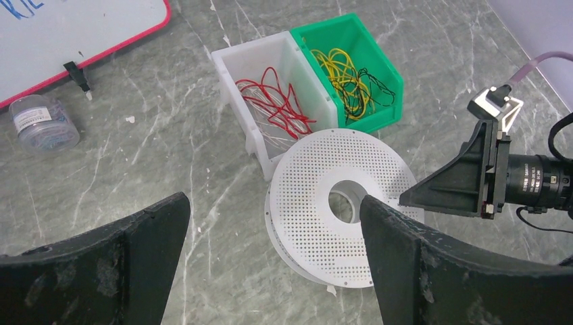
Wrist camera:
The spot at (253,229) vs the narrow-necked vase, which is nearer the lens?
not visible

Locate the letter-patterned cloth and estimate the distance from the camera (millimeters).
not in this picture

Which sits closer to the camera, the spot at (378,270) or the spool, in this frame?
spot at (378,270)

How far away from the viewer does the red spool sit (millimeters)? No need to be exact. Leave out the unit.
red spool not visible

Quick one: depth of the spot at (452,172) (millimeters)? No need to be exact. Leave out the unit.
311

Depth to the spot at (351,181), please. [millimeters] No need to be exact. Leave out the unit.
374

